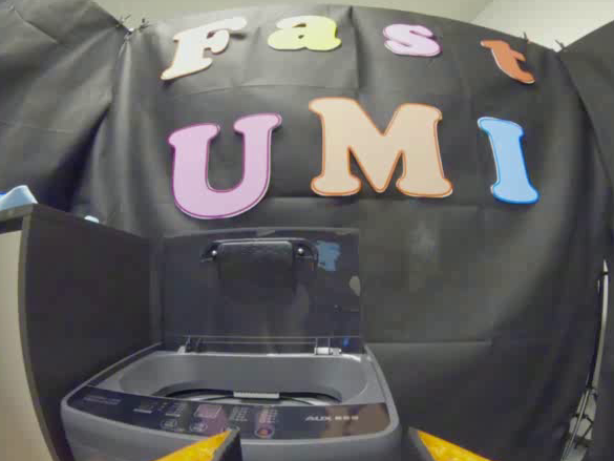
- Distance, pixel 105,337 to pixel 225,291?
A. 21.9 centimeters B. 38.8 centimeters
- A
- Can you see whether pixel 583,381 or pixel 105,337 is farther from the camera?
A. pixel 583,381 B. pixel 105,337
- A
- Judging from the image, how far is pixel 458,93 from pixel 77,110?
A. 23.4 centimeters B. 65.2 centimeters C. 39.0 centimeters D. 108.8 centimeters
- D
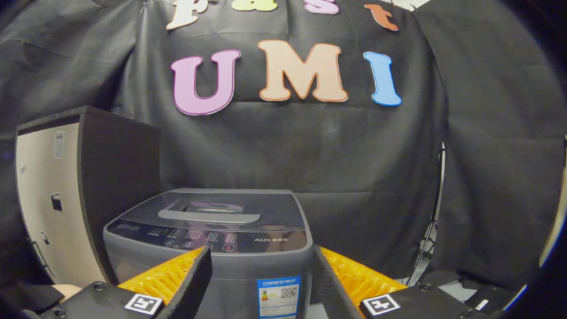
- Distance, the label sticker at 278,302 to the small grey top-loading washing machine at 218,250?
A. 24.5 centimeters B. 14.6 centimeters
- B
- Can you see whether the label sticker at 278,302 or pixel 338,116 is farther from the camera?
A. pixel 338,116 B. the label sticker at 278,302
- A
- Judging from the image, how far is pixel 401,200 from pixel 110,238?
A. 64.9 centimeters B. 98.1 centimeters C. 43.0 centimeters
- B
